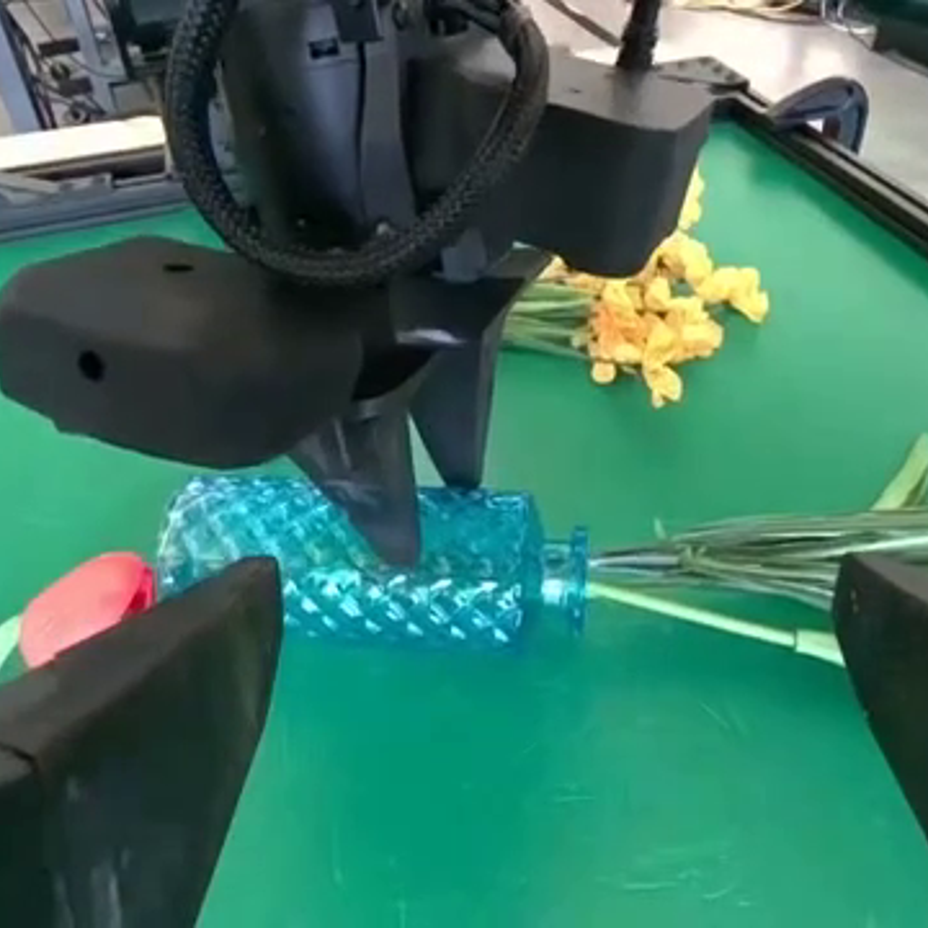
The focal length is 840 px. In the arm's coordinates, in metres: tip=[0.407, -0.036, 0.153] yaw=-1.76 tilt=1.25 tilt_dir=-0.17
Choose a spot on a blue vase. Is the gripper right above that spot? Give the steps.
Blue vase: pixel (491, 578)
Spot straight below the gripper: below the image
Offset right in the image: about -0.008 m
Offset up in the image: about 0.107 m
Image right, in the arm's axes = (cos(yaw), sin(yaw)) = (cos(-1.76), sin(-1.76)) = (-0.188, -0.982)
Image up, in the arm's axes = (-sin(yaw), cos(yaw)) = (0.982, -0.188)
Move = offset right * image right + offset up * image up = -0.008 * (-0.188, -0.982) + 0.107 * (0.982, -0.188) = (0.107, -0.012) m
Goal = tip + move = (0.407, -0.036) + (0.107, -0.012) = (0.514, -0.048) m
Distance to move = sqrt(0.107^2 + (-0.012)^2) = 0.108 m
Lined up (within 0.02 m)? 0.108 >= 0.02, so no
